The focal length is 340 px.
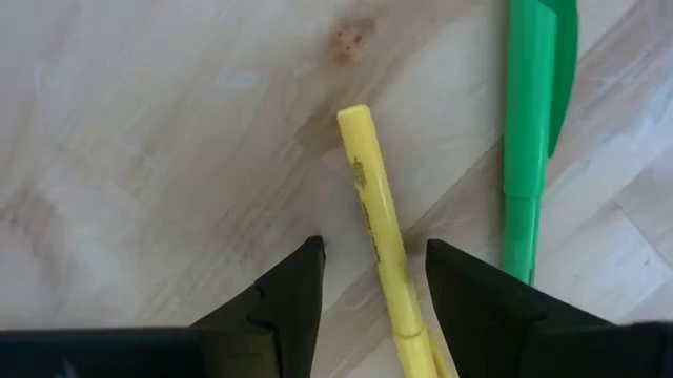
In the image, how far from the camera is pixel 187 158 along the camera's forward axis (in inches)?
3.42

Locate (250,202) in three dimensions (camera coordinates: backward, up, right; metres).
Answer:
(-0.094, -0.003, -0.024)

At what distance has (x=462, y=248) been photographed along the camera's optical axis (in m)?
0.109

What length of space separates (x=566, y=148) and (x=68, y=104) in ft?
0.437

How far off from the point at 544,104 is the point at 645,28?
0.117 ft

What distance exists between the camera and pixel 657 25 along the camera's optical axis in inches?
3.58

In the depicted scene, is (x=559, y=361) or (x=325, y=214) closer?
(x=559, y=361)

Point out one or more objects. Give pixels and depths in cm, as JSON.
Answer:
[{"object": "green marker", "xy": [526, 137], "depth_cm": 9.1}, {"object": "yellow marker", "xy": [376, 226], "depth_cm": 9.4}]

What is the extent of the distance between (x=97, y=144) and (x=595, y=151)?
139 millimetres

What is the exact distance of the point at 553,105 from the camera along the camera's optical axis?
0.095 m

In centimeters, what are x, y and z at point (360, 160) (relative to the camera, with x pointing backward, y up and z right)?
(-8.8, 0.8, 0.5)

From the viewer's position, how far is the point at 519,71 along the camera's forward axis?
0.086 metres

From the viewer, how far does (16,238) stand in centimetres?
8.8

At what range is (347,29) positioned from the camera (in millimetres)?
81

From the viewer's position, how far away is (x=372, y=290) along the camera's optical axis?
11.1cm

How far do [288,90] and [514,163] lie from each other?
6.5 cm

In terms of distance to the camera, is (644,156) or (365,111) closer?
(365,111)

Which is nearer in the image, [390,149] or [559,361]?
[559,361]
